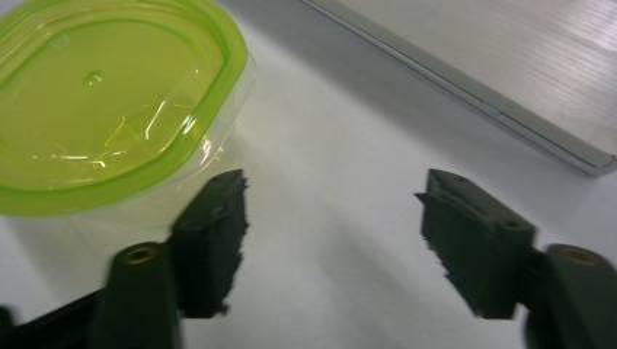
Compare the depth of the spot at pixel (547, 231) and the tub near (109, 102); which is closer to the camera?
the spot at pixel (547, 231)

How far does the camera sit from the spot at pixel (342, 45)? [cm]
20.2 centimetres

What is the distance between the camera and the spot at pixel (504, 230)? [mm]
67 millimetres

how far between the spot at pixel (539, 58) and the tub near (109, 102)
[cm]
23.6 centimetres

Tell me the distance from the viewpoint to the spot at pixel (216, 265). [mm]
70 millimetres

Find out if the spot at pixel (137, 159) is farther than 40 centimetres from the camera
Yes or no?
no

